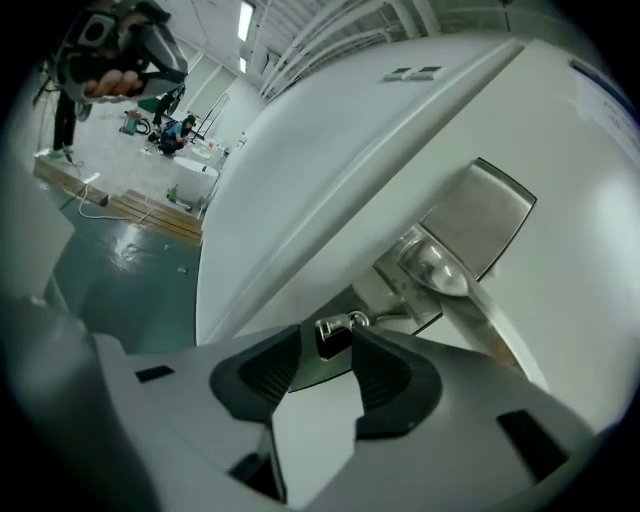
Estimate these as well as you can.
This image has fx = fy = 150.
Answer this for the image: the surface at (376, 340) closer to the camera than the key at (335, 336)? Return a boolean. true
